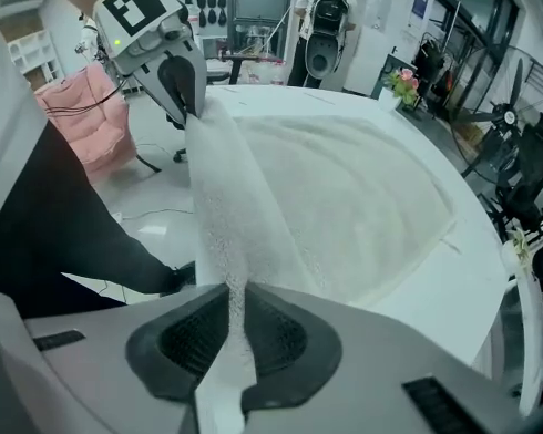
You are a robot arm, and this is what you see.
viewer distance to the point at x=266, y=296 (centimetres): 9.9
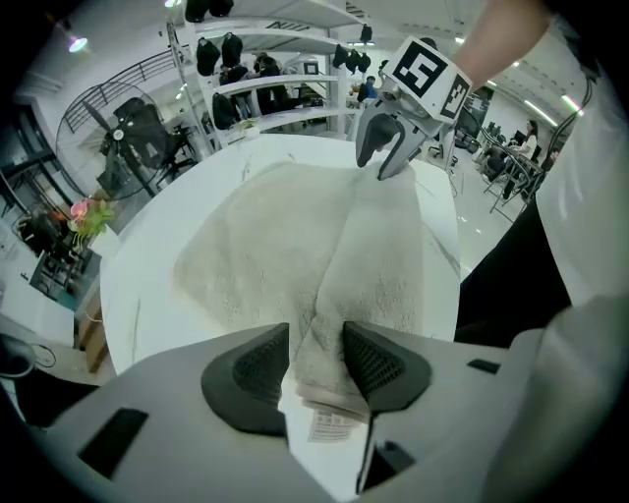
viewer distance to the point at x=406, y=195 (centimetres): 19.4
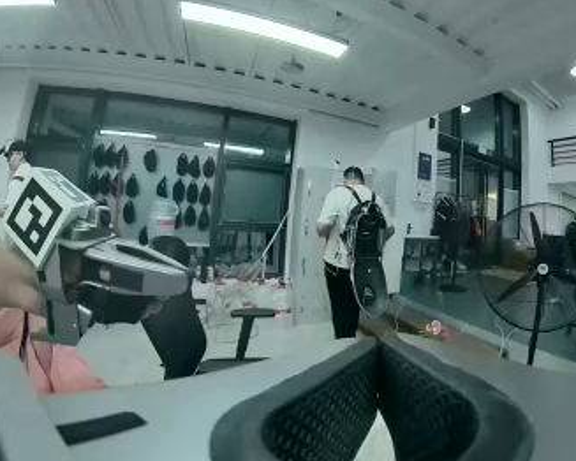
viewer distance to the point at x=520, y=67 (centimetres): 144.0
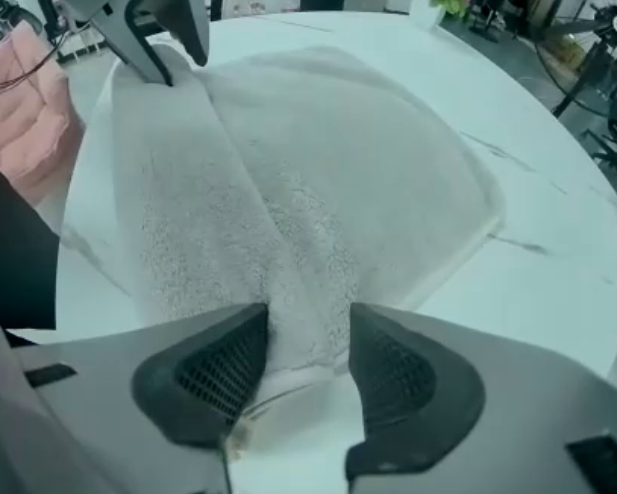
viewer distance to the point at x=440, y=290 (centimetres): 14.3
